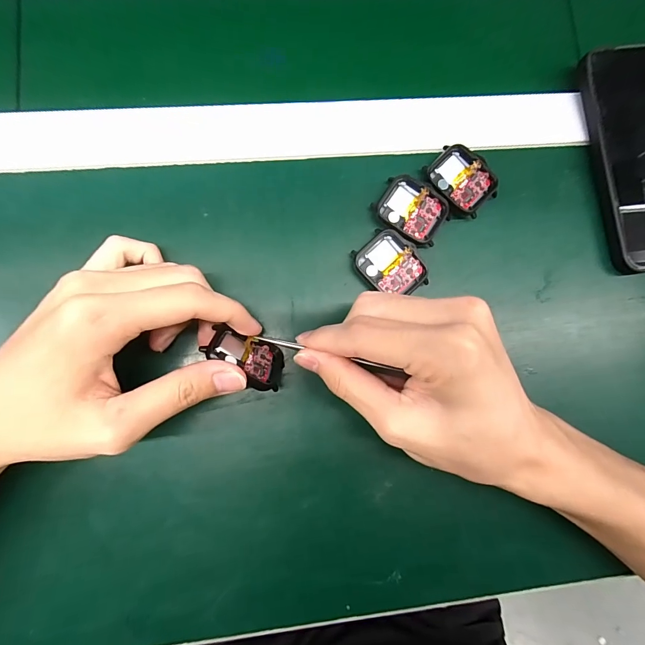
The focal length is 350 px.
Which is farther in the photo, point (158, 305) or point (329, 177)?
point (329, 177)

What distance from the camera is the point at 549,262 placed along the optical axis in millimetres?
250

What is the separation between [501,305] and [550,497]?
12.0 cm

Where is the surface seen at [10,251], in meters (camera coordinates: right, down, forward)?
(-0.201, -0.045, 0.227)

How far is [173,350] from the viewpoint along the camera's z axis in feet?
0.743

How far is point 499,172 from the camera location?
0.249 metres

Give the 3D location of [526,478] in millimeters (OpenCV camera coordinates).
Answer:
(106, 81, 183)

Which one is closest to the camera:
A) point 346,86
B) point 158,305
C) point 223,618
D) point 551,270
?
point 158,305

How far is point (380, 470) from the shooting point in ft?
0.747

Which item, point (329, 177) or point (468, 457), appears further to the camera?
point (329, 177)

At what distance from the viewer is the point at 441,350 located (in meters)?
0.156

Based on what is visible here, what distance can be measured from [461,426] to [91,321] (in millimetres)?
174

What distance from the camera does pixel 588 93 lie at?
0.833 feet

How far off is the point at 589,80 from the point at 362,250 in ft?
0.677

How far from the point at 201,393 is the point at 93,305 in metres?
0.065

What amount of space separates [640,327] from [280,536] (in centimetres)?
28.4

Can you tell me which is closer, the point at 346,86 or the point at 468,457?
the point at 468,457

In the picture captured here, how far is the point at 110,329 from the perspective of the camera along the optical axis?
0.157 m

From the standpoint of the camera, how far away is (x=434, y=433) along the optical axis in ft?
0.571

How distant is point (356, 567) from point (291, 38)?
2.365 ft

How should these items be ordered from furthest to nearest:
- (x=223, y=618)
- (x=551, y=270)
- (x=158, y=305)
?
1. (x=551, y=270)
2. (x=223, y=618)
3. (x=158, y=305)

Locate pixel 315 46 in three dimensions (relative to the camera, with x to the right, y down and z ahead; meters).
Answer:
(-0.012, -0.461, 0.590)

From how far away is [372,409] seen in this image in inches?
7.31
